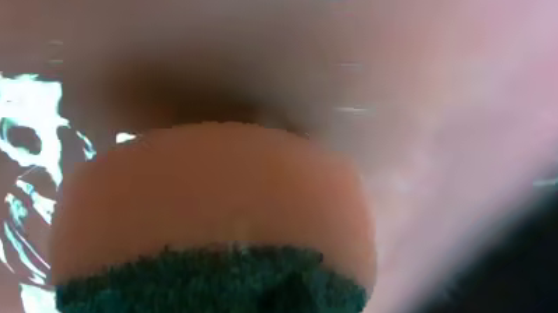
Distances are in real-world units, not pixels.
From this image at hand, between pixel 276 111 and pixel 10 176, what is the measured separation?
0.179ft

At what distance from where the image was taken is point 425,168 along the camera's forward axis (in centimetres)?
10.1

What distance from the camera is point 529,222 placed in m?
0.11

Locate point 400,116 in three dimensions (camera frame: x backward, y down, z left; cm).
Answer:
(-9.2, -0.8, -2.3)

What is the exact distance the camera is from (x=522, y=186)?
108 millimetres

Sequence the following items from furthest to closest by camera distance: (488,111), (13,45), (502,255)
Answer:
(502,255)
(488,111)
(13,45)

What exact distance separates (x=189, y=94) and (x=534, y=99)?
0.07m

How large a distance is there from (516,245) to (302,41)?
2.98 inches

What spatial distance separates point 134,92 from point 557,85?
80mm

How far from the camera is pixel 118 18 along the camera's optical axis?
71 mm

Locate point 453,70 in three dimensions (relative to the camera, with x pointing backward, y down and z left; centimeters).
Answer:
(-8.8, -1.6, -3.2)

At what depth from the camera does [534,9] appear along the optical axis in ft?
0.27

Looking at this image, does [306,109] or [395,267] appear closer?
[306,109]

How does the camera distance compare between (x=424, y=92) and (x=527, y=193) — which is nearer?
(x=424, y=92)

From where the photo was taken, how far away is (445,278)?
0.12 meters

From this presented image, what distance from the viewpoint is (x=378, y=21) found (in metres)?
0.08

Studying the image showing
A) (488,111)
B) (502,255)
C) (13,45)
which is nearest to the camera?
(13,45)

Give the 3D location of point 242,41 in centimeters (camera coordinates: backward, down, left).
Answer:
(-7.7, -2.0, 0.6)

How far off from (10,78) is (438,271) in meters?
0.11

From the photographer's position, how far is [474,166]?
0.10 meters

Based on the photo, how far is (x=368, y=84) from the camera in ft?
0.28

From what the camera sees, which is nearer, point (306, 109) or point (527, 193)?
point (306, 109)

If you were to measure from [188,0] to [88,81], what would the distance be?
0.02 metres
